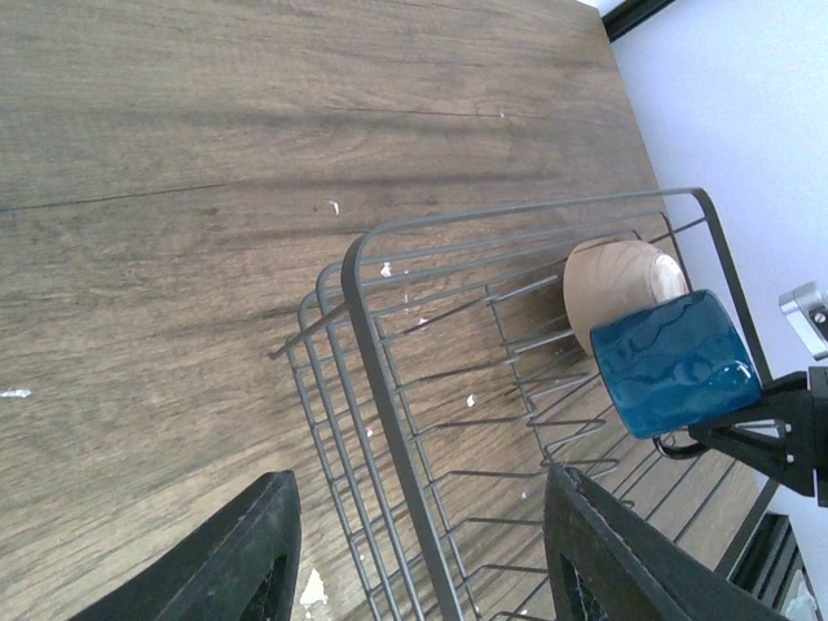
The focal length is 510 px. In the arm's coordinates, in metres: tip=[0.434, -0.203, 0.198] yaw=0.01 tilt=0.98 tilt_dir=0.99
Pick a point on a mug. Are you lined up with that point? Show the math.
Mug: pixel (677, 369)
Spot straight below the gripper: (168, 493)
Offset right in the image: about 0.265 m
Offset up in the image: about 0.070 m
Image right, in the arm's axes = (cos(yaw), sin(yaw)) = (cos(0.01), sin(0.01)) = (1.000, 0.010)
Image up, in the arm's axes = (-sin(yaw), cos(yaw)) = (-0.010, 1.000)
Move = offset right * image right + offset up * image up = 0.265 * (1.000, 0.010) + 0.070 * (-0.010, 1.000) = (0.264, 0.073) m
Goal = tip + move = (0.434, -0.203) + (0.264, 0.073) = (0.698, -0.130) m
Distance to move = sqrt(0.264^2 + 0.073^2) = 0.274 m
Lined up (within 0.02 m)? 0.274 >= 0.02, so no
